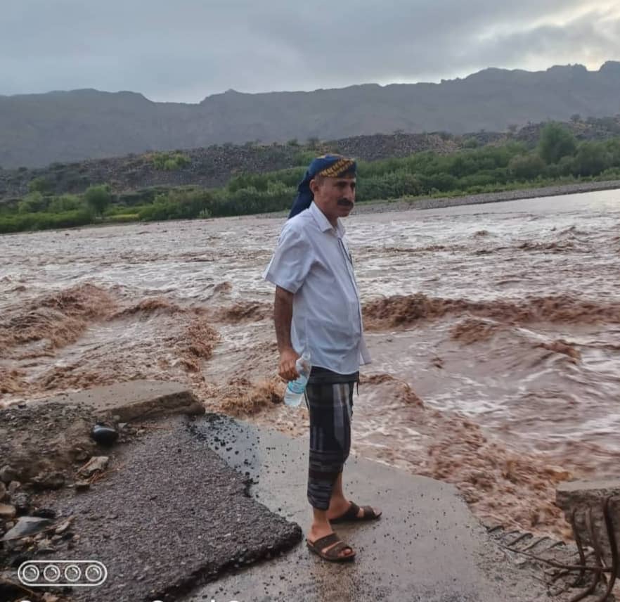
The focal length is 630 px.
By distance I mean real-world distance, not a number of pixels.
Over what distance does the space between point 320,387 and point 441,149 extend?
245 feet

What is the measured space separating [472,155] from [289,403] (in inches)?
2276

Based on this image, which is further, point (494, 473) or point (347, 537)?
point (494, 473)

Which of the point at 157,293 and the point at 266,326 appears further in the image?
the point at 157,293

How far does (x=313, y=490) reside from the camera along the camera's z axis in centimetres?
307

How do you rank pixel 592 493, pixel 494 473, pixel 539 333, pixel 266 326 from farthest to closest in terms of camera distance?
pixel 266 326 → pixel 539 333 → pixel 494 473 → pixel 592 493

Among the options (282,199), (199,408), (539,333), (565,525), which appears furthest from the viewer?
(282,199)

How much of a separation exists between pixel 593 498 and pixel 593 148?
5405 cm

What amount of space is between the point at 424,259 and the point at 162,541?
12576 mm

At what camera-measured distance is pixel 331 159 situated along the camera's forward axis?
9.62 ft

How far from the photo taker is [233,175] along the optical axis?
228 ft

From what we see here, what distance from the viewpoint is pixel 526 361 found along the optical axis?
7.06 m

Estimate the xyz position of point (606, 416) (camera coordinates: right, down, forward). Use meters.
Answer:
(2.57, 1.00, 5.47)

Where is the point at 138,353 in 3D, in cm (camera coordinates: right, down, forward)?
(-230, 71, 852)

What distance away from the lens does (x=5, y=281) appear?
16469 millimetres

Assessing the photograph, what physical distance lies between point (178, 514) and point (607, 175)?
161 feet

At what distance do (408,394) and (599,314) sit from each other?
157 inches

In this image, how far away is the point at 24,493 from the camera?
3662 mm

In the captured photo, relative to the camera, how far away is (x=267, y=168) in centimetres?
6988

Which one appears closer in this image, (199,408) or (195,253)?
(199,408)

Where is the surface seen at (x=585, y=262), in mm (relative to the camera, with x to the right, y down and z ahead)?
(5436, -757, 12492)

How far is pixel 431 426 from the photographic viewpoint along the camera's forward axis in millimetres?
5355

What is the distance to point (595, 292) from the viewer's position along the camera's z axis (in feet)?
32.0
